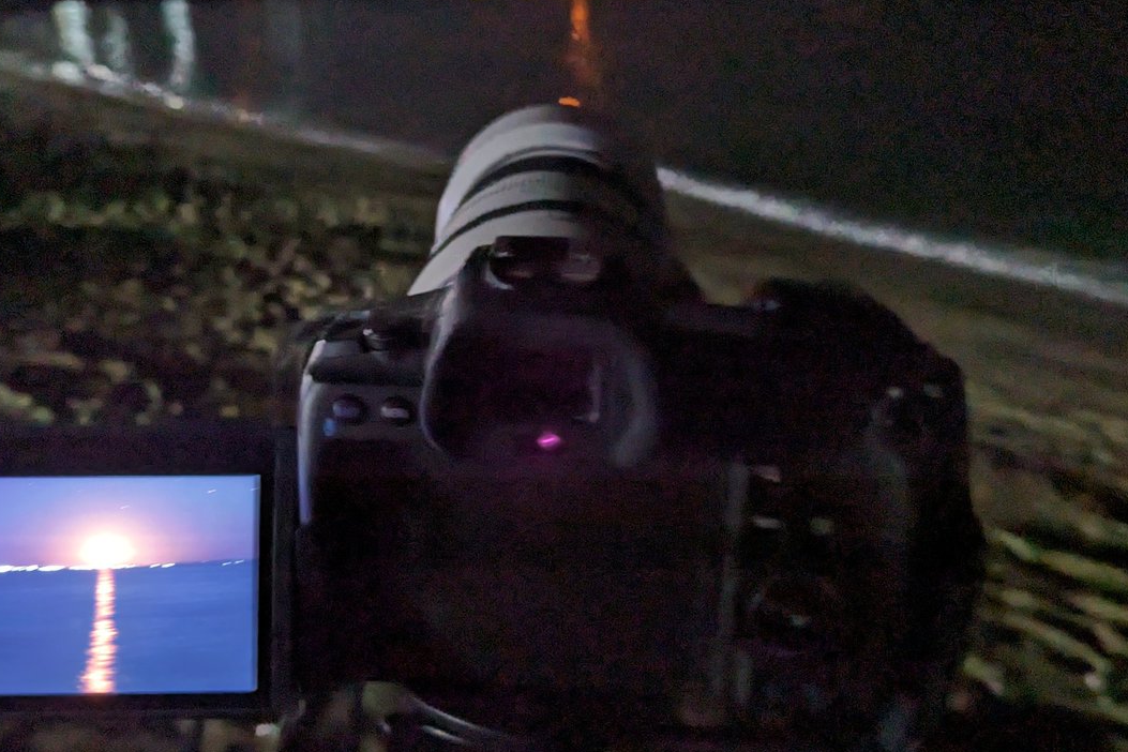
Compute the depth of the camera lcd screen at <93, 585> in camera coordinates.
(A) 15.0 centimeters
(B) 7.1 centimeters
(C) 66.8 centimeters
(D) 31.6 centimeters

D

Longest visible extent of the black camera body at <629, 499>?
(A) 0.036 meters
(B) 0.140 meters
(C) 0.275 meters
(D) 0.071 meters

B

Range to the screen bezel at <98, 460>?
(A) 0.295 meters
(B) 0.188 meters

A

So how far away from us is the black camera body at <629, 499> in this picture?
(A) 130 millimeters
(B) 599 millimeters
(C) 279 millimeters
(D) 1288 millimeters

C

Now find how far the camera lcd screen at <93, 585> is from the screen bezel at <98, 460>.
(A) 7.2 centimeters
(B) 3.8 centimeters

B

